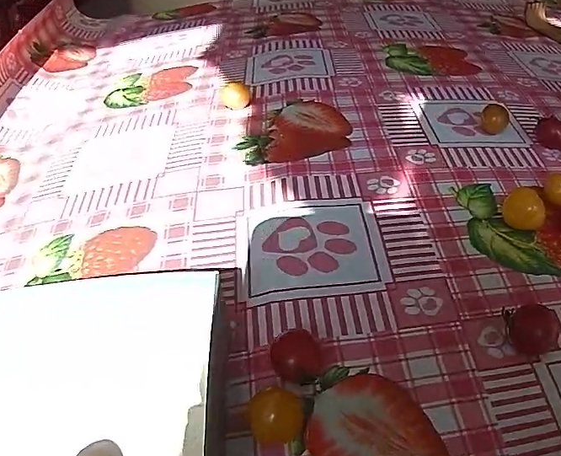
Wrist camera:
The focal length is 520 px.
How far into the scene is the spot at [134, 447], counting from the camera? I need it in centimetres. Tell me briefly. In camera coordinates, the spot at [134, 447] has a depth of 19.0cm.
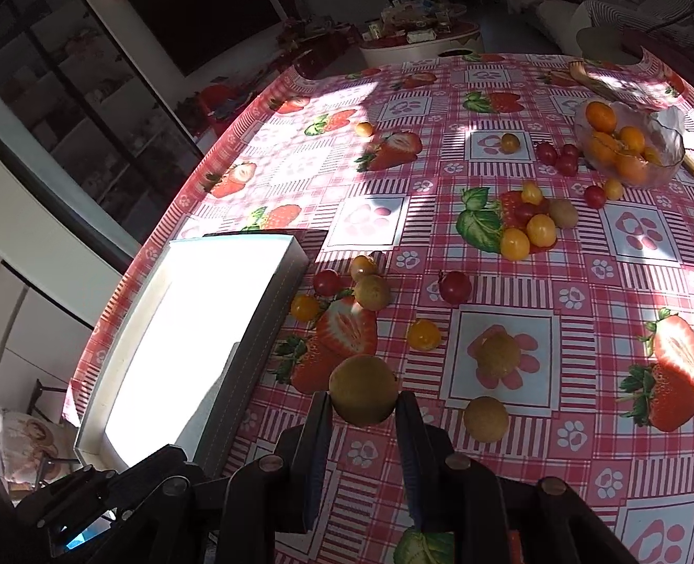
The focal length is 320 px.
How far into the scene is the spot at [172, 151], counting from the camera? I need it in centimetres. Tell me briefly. In camera coordinates, the spot at [172, 151] has a depth of 180.1cm.
